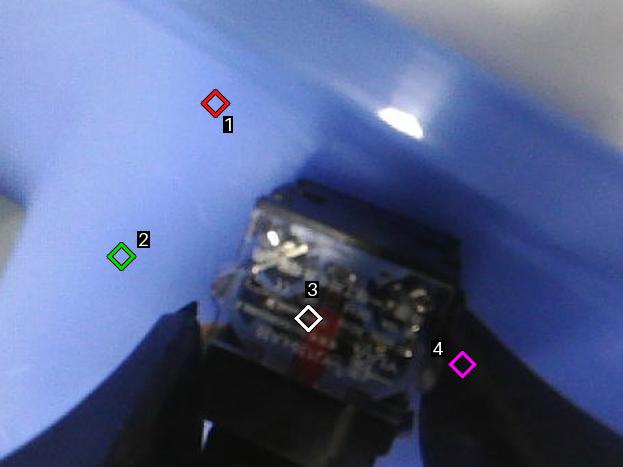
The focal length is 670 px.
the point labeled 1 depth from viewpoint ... 13 cm
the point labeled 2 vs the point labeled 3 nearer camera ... the point labeled 3
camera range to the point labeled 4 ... 10 cm
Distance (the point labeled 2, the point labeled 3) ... 5 cm
